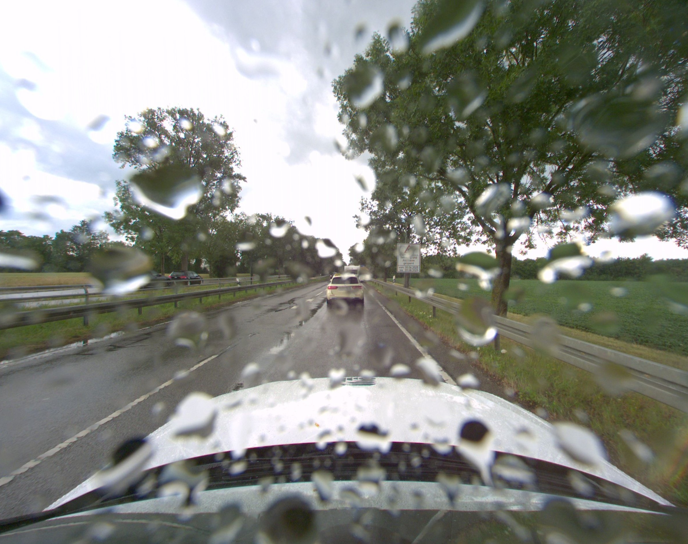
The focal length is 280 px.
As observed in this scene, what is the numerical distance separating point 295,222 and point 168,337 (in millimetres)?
53890

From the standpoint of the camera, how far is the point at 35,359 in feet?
18.0

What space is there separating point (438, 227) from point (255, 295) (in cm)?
1752

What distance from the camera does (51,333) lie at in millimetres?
7057

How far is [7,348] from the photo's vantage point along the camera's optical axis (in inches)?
224

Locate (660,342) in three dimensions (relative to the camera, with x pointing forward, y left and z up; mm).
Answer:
(10599, -12182, -2660)

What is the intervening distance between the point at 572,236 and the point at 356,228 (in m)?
20.1

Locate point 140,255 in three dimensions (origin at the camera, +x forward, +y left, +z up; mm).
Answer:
(30713, 22048, 1764)

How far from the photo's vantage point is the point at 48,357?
5.66 metres

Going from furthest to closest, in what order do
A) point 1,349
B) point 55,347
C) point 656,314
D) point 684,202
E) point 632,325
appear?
point 656,314 → point 632,325 → point 684,202 → point 55,347 → point 1,349

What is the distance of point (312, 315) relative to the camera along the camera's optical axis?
10.3m

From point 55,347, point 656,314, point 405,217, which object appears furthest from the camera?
point 405,217

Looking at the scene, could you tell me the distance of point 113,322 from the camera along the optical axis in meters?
8.82

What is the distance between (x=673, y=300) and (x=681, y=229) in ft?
113

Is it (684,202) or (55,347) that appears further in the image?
(684,202)

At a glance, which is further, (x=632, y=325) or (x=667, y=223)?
(x=632, y=325)

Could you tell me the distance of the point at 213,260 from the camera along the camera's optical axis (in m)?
52.8

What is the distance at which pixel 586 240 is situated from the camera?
12712 millimetres

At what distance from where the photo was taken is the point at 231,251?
175ft

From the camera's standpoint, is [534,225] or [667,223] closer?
[667,223]

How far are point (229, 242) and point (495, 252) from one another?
167ft

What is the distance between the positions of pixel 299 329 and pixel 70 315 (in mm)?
5837

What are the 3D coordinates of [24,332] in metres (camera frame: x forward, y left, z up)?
(7.44, 8.32, -1.56)
